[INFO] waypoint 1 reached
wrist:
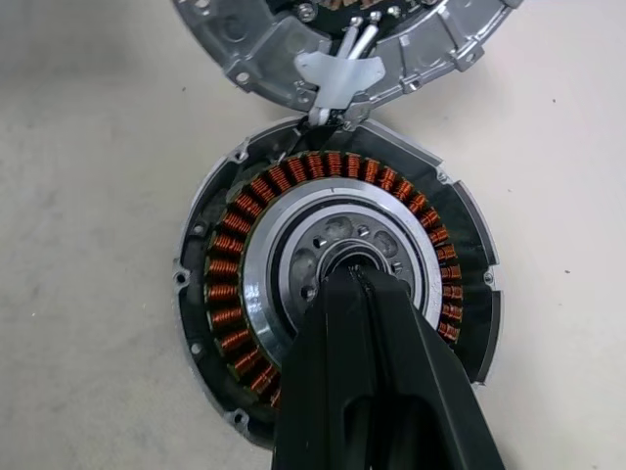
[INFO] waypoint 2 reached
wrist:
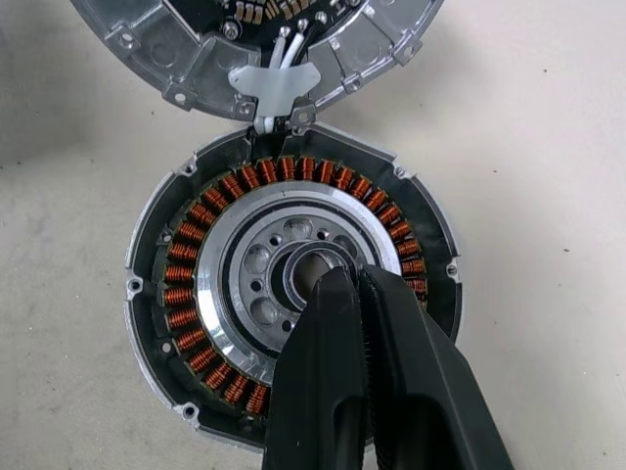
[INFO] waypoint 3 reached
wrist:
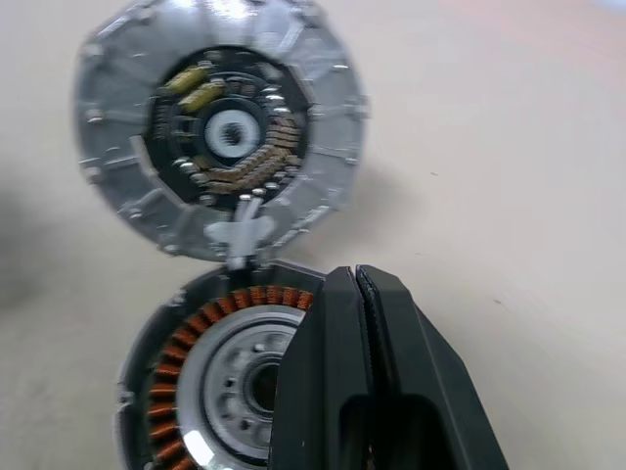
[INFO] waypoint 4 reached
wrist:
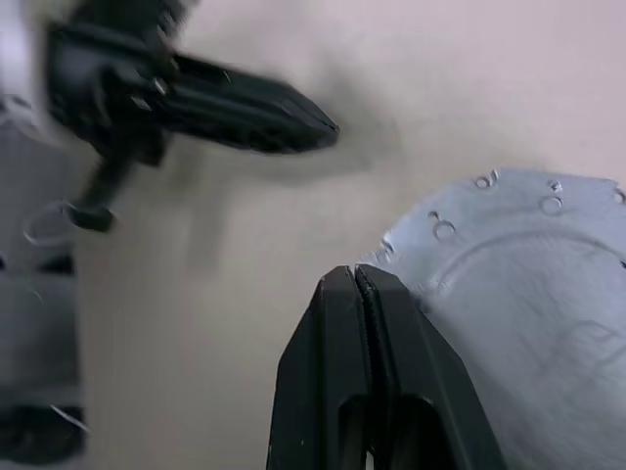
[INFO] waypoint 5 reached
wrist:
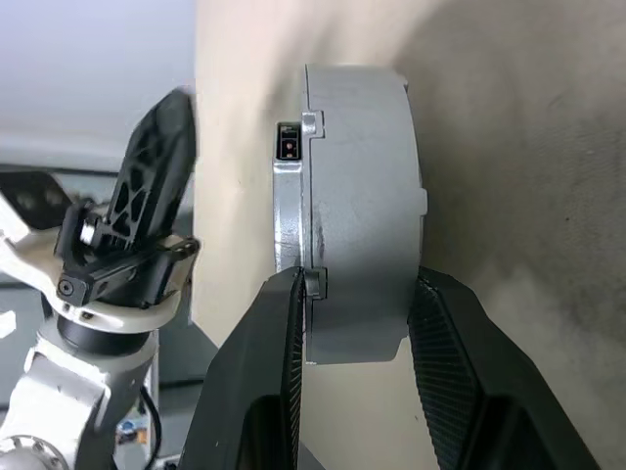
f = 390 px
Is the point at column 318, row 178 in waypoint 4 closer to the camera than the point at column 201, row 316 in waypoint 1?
Nope
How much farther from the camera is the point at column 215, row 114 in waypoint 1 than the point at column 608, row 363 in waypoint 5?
0.041 m
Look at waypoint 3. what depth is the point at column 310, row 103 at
Approx. 0.129 m
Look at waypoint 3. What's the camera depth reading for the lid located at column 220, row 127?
Approx. 0.126 m
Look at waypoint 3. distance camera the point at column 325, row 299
Approx. 0.073 m
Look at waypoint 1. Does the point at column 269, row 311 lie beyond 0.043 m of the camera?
Yep
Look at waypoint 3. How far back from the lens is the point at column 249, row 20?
Approx. 0.110 m
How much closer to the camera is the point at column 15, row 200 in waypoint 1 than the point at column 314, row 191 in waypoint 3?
0.041 m
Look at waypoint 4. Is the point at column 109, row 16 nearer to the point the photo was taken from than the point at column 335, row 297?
Nope
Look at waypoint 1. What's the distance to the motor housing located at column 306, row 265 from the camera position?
Approx. 0.099 m
